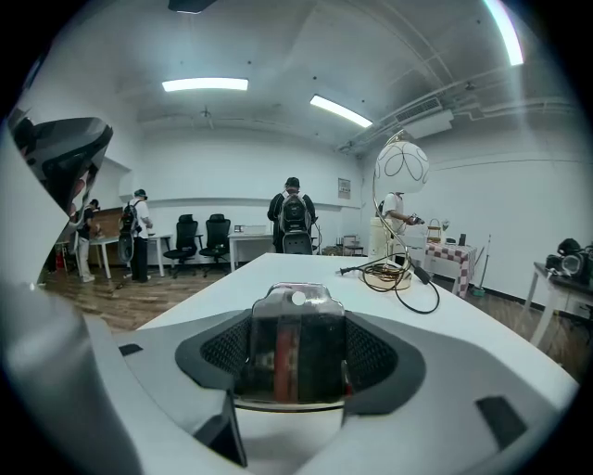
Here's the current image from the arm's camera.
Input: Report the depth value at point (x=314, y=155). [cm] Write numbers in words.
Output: Three hundred eight centimetres
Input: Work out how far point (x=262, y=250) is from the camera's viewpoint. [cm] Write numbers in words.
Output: Two hundred ninety-four centimetres
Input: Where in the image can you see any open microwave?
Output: Not in frame
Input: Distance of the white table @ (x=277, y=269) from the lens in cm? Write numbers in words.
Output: Forty-five centimetres
